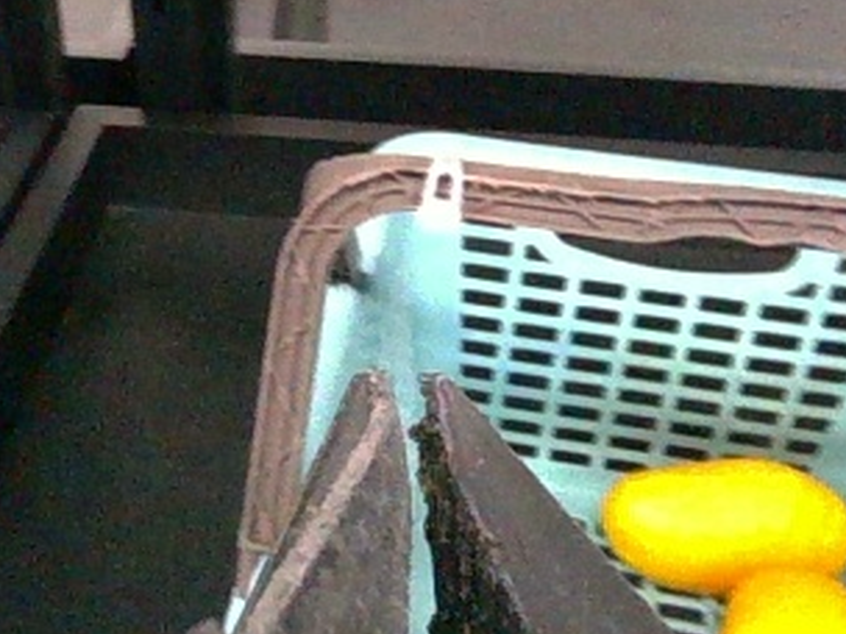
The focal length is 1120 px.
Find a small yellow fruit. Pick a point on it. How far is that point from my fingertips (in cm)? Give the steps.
Where the fingertips would meet: at (401, 378), depth ≈ 10.2 cm
Small yellow fruit: at (694, 524), depth ≈ 48.7 cm
Forward = object depth - fingertip depth = 48.7 - 10.2 = 38.5 cm
Right of the fingertips ≈ 16.8 cm
Down from the fingertips ≈ 13.5 cm
Straight-line distance = √(forward² + right² + down²) = √(38.5² + 16.8² + 13.5²) = 44.1 cm
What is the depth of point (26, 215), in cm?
69.6
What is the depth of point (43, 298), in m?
0.67
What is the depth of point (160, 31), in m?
0.77
